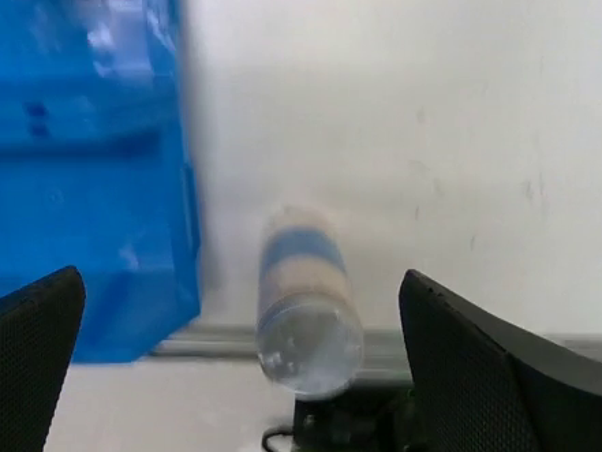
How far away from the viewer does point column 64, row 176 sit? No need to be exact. 388 mm
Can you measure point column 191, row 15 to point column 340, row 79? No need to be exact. 111 mm
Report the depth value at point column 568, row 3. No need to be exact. 367 mm
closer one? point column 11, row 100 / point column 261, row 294 point column 11, row 100
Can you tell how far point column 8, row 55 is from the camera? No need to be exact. 355 mm
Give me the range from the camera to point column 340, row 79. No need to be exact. 377 mm
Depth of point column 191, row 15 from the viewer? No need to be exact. 356 mm
